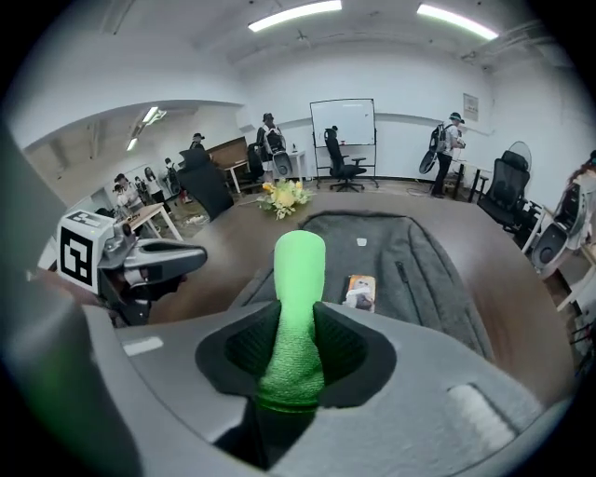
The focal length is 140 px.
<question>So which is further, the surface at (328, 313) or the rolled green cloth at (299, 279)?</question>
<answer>I think the rolled green cloth at (299, 279).</answer>
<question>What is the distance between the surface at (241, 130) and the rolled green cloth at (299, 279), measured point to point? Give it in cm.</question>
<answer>Approximately 412.6 cm.</answer>
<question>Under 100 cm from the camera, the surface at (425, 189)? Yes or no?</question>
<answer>no</answer>
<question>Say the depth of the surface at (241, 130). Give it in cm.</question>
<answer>Maybe 295.3 cm.</answer>
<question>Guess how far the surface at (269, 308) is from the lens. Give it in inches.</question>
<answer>Estimated at 2.8 in.</answer>
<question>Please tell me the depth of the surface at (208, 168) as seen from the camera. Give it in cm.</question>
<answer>That's 109.9 cm.</answer>
